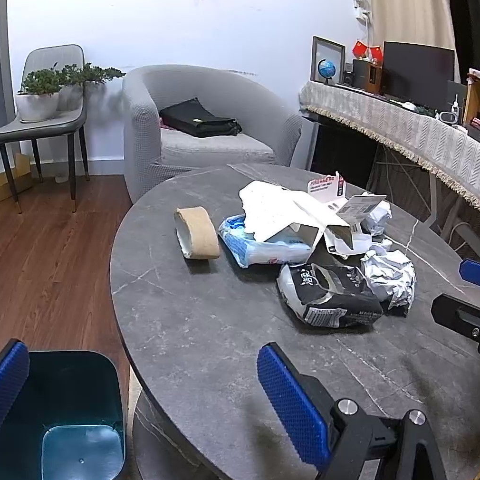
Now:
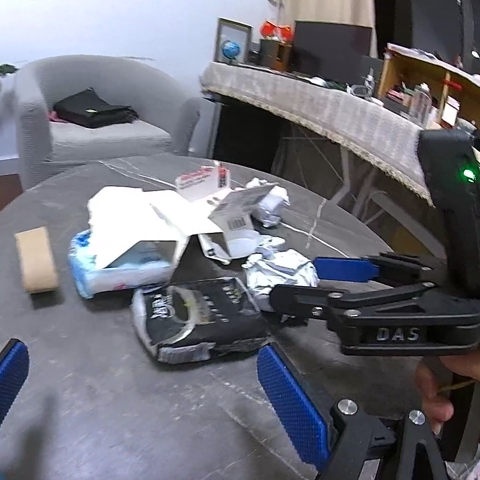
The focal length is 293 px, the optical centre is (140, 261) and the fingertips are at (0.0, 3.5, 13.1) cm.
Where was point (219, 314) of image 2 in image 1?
[348, 291]
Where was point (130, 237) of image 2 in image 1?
[283, 220]
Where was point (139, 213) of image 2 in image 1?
[284, 204]
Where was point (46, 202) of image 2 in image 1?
[187, 192]
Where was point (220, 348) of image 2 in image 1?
[349, 316]
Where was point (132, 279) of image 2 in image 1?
[283, 255]
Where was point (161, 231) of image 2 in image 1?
[305, 219]
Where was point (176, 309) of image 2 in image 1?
[319, 280]
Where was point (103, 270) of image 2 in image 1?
[262, 243]
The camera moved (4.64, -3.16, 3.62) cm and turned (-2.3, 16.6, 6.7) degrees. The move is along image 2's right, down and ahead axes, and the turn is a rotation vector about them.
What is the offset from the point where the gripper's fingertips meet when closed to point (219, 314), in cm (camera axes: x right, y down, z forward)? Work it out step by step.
In image 1: (348, 291)
Lens distortion: noticeable, but triangulation still works here
With the camera's turn undone = (348, 291) rotated by (2.3, -16.6, -6.7) degrees = (241, 259)
Disparity in y = 259 - 314 = -55 px
Pixels from centre = 259 - 261 = -2 px
Depth = (focal length * move down - pixels from centre * move ahead) / disparity = (293 * (-3.16) - (-2) * 3.62) / (-55) = (-925.88 - (-7.24)) / (-55) = -918.64 / (-55) = 16.7 cm
Right of the camera: about 4.7 cm
Down from the camera: about 3.2 cm
Offset = (right, down, depth) - fingertips = (4.7, 3.2, 16.7) - (0.0, 3.5, 13.1) = (4.7, -0.3, 3.6) cm
Between the fingers? no
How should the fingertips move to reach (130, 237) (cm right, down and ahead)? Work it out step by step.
In image 1: (283, 220)
Lens distortion: too large to triangulate
Estimated depth: about 17.4 cm
Right of the camera = (x - centre x) * depth / focal length = (130 - 140) * 17.4 / 293 = -0.6 cm
Down from the camera = (y - centre y) * depth / focal length = (237 - 261) * 17.4 / 293 = -1.4 cm
Offset = (right, down, depth) - fingertips = (-0.6, -1.4, 17.4) - (0.0, 3.5, 13.1) = (-0.6, -4.9, 4.3) cm
Between the fingers? no
